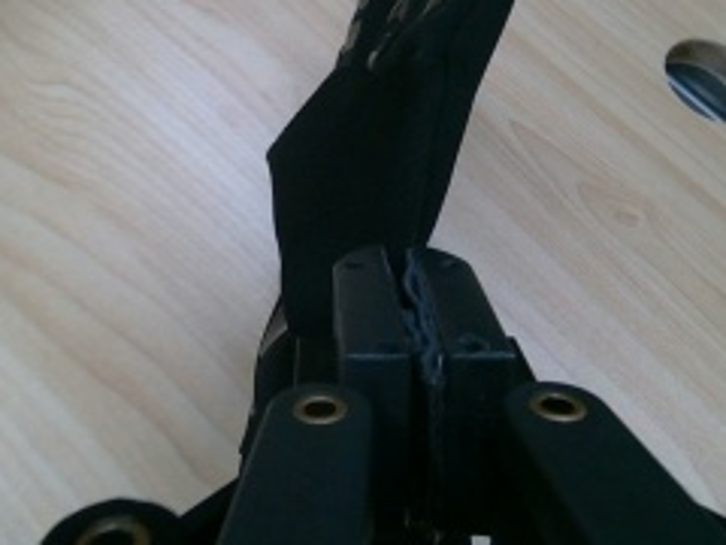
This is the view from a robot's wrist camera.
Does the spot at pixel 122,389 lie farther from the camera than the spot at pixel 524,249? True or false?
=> False
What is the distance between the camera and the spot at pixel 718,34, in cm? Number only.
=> 32.5
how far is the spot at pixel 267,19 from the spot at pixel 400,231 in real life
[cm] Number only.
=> 18.1
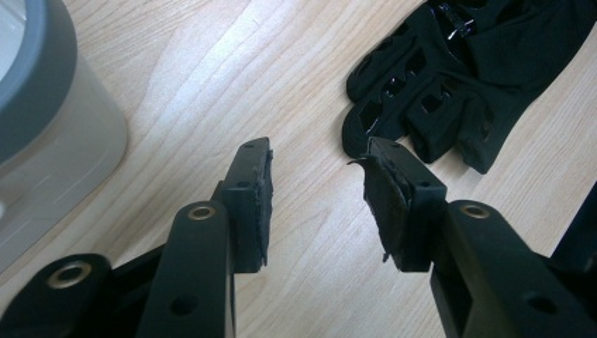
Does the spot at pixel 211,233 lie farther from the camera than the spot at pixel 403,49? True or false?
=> False
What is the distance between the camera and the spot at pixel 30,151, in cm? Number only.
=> 9.1
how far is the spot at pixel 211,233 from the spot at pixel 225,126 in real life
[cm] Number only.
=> 10.9
